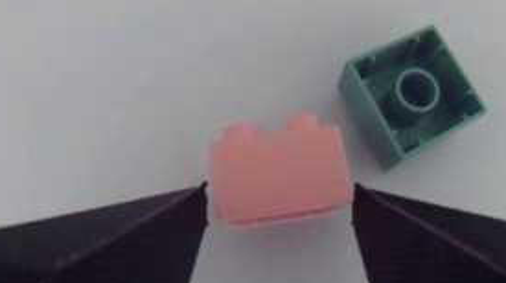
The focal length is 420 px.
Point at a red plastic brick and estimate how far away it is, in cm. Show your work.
Location: (278, 171)
Endpoints: (211, 179), (344, 159)
Size in pixels = √((344 − 211)² + (179 − 159)²) = 134 px
Real size ≈ 3.2 cm
Distance = focal length × real size ÷ size in pixels = 420 × 3.2 ÷ 134 = 10.0 cm
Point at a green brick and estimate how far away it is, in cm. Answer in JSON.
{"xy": [405, 89], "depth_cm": 12.2}
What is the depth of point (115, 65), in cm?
13.7
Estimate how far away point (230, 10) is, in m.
0.147
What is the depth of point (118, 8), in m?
0.146
